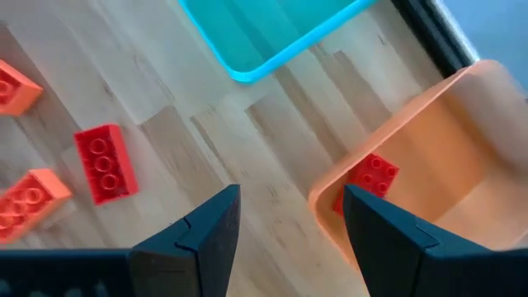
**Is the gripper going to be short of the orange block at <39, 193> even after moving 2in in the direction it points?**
Yes

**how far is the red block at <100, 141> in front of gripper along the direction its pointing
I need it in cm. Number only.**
12

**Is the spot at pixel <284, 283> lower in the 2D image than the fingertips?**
Yes

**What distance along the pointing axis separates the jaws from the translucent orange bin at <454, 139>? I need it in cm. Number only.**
16

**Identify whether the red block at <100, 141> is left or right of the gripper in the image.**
left

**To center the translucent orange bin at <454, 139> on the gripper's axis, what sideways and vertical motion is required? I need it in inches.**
7 to the right, 1 down

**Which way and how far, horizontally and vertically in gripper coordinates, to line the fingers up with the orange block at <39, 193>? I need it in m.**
0.21 to the left, 0.06 down

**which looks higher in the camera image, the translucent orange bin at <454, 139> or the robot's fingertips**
The translucent orange bin at <454, 139>

